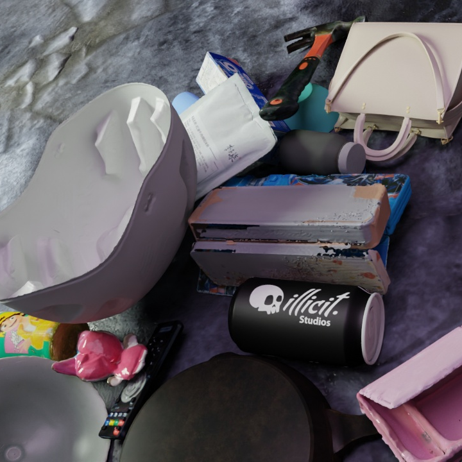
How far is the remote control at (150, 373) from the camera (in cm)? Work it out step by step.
Edges: (175, 320), (108, 439)
Actual span across the view: about 14.9 cm
Span in the image = sqrt((175 - 108)^2 + (439 - 320)^2) = 137 px
Focal length: about 590 px
Distance from the camera = focal length * actual span / span in the image = 590 * 14.9 / 137 = 64.2 cm
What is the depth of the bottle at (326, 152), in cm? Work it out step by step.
Edges: (276, 151), (365, 153)
Actual span across the view: about 11.5 cm
Span in the image = sqrt((365 - 276)^2 + (153 - 151)^2) = 89 px
Distance from the camera = focal length * actual span / span in the image = 590 * 11.5 / 89 = 76.2 cm
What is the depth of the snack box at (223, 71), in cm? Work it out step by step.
Edges: (199, 70), (290, 129)
Actual span across the view: about 15.9 cm
Span in the image = sqrt((290 - 199)^2 + (129 - 70)^2) = 108 px
Distance from the camera = focal length * actual span / span in the image = 590 * 15.9 / 108 = 86.9 cm
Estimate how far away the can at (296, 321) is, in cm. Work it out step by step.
Edges: (228, 315), (384, 329)
Actual span across the view: about 15.9 cm
Span in the image = sqrt((384 - 228)^2 + (329 - 315)^2) = 157 px
Distance from the camera = focal length * actual span / span in the image = 590 * 15.9 / 157 = 59.8 cm
